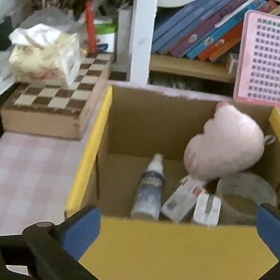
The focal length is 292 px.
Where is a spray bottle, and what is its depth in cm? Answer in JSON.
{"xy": [149, 187], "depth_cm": 35.5}
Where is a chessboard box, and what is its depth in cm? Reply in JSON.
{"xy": [54, 104], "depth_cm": 44.0}
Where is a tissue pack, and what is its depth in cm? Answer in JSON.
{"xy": [44, 59], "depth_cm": 44.2}
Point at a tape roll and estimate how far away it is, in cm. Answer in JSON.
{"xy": [247, 193], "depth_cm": 40.0}
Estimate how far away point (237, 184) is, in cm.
39.2
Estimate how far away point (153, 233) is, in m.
0.220
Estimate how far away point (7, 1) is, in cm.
64.2
